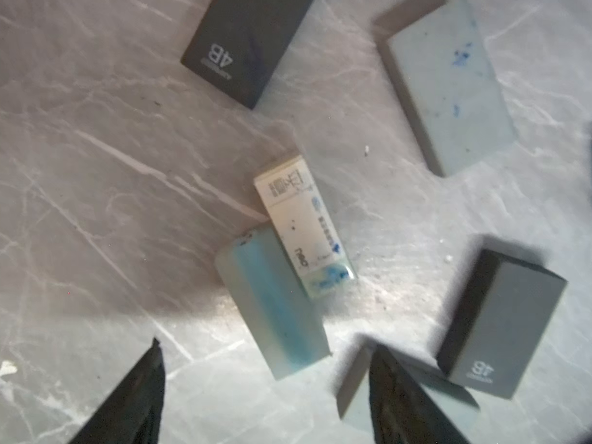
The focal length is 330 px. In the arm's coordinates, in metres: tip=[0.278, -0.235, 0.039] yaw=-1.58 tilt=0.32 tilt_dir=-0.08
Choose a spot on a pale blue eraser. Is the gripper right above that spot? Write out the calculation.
Pale blue eraser: pixel (281, 316)
Where the gripper would land: (269, 339)
Error right in the picture ≈ 0.004 m
Error up in the picture ≈ 0.007 m
Picture right, in the arm's axes = (cos(yaw), sin(yaw)) = (cos(-1.58), sin(-1.58)) = (-0.009, -1.000)
Picture up, in the arm's axes = (-sin(yaw), cos(yaw)) = (1.000, -0.009)
Move = error right * picture right + error up * picture up = 0.004 * (-0.009, -1.000) + 0.007 * (1.000, -0.009) = (0.007, -0.004) m
Target = tip + move = (0.278, -0.235) + (0.007, -0.004) = (0.285, -0.239) m
Distance to move = sqrt(0.007^2 + (-0.004)^2) = 0.008 m
Lined up (within 0.02 m)? 0.008 < 0.02, so yes
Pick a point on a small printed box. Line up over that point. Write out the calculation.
Small printed box: pixel (287, 188)
Where the gripper would land: (269, 339)
Error right in the picture ≈ 0.006 m
Error up in the picture ≈ 0.047 m
Picture right, in the arm's axes = (cos(yaw), sin(yaw)) = (cos(-1.58), sin(-1.58)) = (-0.009, -1.000)
Picture up, in the arm's axes = (-sin(yaw), cos(yaw)) = (1.000, -0.009)
Move = error right * picture right + error up * picture up = 0.006 * (-0.009, -1.000) + 0.047 * (1.000, -0.009) = (0.047, -0.006) m
Target = tip + move = (0.278, -0.235) + (0.047, -0.006) = (0.325, -0.241) m
Distance to move = sqrt(0.047^2 + (-0.006)^2) = 0.047 m
Lined up before the move (within 0.02 m)? 0.047 >= 0.02, so no
